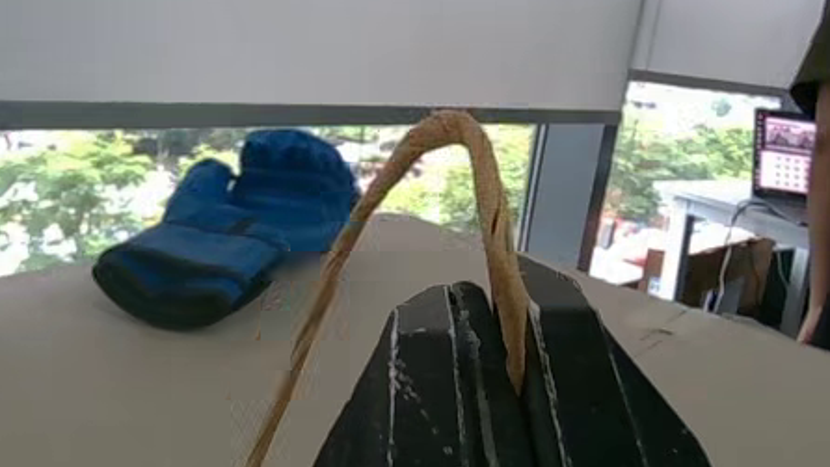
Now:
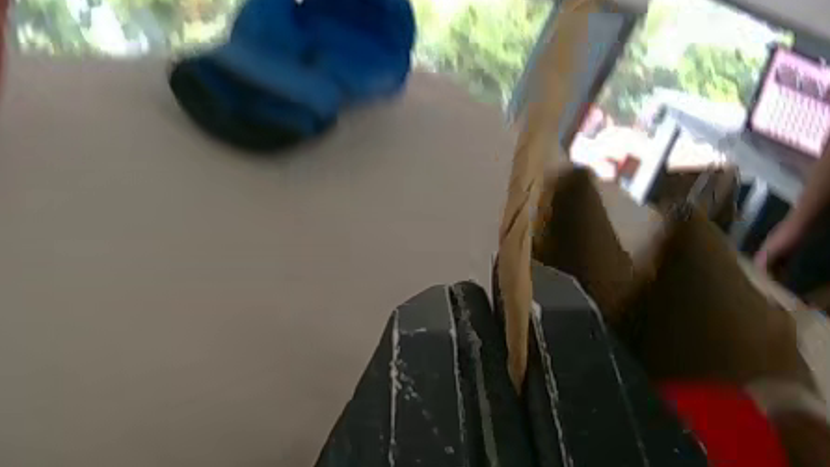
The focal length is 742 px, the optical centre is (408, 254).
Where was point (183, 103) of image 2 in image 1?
[111, 296]
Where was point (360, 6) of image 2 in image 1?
[294, 172]
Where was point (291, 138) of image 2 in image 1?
[224, 307]
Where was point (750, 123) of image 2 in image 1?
[759, 191]
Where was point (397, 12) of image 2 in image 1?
[325, 161]
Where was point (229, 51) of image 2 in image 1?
[154, 235]
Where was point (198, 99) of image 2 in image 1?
[125, 288]
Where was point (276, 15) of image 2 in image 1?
[206, 192]
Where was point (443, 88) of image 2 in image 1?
[408, 223]
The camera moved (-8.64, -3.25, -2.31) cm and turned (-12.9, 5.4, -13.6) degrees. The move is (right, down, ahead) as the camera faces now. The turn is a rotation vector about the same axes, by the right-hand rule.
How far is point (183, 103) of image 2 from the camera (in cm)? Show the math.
Same point in image 1: (111, 296)
Lens distortion: small
Without the rotation = (111, 296) rotated by (12.9, -5.4, 13.6) degrees = (37, 42)
Parallax in x = 37 - 183 = -146 px
Pixels from centre = 37 - 408 = -371 px
Depth = (focal length · move right - pixels from centre · move ahead) / parallax = (742 · (-8.64) - (-371) · (-2.31)) / (-146) = (-6410.88 - 857.01) / (-146) = -7267.89 / (-146) = 49.8 cm
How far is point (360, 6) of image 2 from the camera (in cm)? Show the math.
Same point in image 1: (294, 172)
Lens distortion: small
Without the rotation = (294, 172) rotated by (12.9, -5.4, 13.6) degrees = (258, -42)
Parallax in x = 258 - 360 = -102 px
Pixels from centre = 258 - 408 = -150 px
Depth = (focal length · move right - pixels from centre · move ahead) / parallax = (742 · (-8.64) - (-150) · (-2.31)) / (-102) = (-6410.88 - 346.5) / (-102) = -6757.38 / (-102) = 66.2 cm
